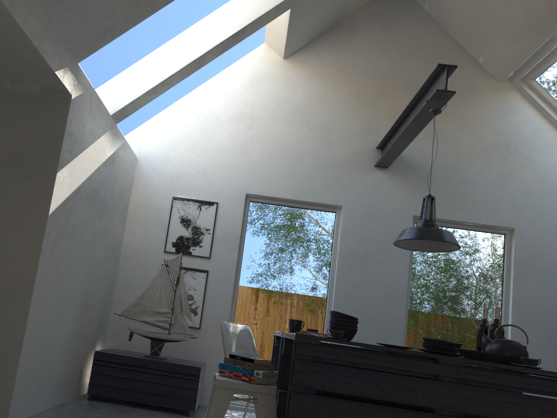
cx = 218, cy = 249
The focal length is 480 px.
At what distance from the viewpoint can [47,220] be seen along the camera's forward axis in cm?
303

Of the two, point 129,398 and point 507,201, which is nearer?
point 129,398

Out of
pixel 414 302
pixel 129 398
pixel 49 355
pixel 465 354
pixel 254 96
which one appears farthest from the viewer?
pixel 254 96

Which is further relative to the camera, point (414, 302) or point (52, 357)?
point (414, 302)

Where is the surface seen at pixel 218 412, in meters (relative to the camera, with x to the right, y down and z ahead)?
(-0.02, 0.86, 2.50)

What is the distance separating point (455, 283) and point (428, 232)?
1.87 metres

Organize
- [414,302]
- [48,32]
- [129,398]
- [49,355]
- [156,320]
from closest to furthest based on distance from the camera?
1. [48,32]
2. [49,355]
3. [129,398]
4. [156,320]
5. [414,302]

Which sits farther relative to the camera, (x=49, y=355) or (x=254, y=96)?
(x=254, y=96)

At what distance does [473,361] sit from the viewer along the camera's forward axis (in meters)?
2.27

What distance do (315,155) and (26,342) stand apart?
3.30 metres

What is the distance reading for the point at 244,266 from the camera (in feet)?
15.8

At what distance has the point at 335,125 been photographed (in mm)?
4921

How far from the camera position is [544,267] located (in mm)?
4589

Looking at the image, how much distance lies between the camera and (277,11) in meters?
4.17

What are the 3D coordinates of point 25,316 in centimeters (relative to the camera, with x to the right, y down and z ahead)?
(-121, 41, 294)

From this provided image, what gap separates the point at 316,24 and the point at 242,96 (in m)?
1.03

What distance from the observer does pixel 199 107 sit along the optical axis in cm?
502

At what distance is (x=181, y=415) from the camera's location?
393 cm

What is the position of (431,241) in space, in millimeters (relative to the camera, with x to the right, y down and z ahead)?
(1525, -59, 3432)

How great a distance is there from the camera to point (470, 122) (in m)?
4.86

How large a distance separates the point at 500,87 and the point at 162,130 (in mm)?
3517

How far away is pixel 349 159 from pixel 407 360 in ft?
9.81

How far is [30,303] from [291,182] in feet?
9.45
